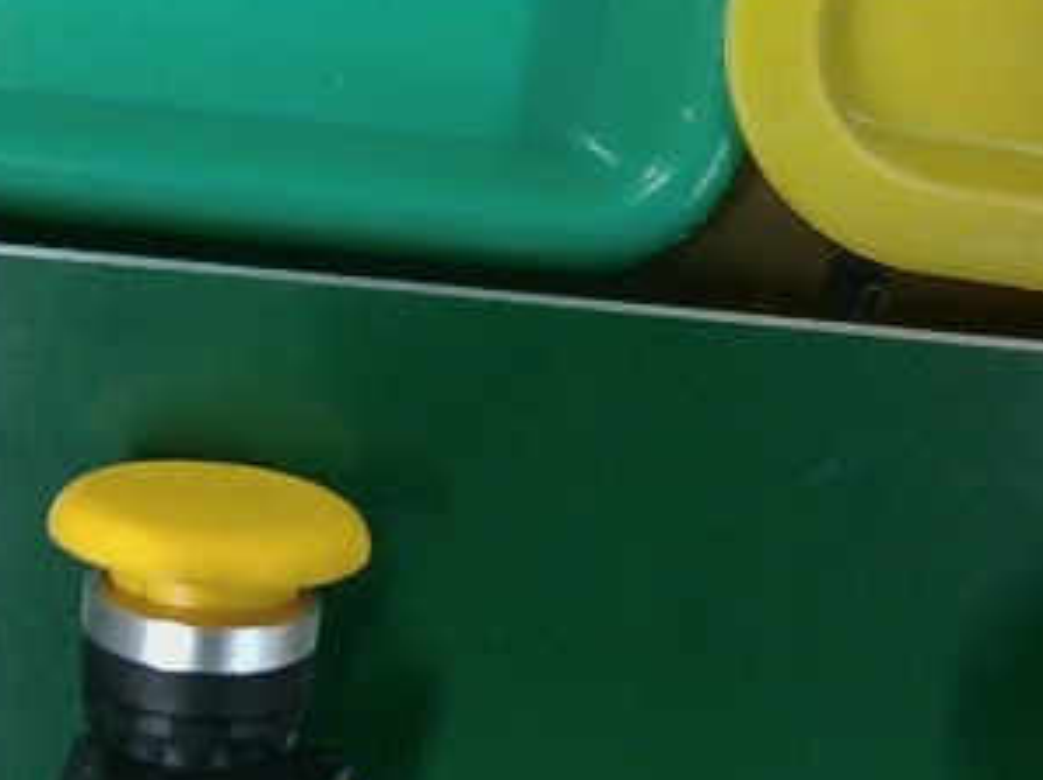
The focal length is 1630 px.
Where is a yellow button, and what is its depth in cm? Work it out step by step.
Location: (211, 540)
Endpoints: (49, 529), (370, 552)
Size in pixels = √((370 − 49)² + (552 − 529)²) = 322 px
True size ≈ 4.1 cm
Distance from the camera = focal length × true size ÷ size in pixels = 1630 × 4.1 ÷ 322 = 20.8 cm
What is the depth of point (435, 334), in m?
0.214
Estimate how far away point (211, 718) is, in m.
0.196
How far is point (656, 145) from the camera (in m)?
0.263
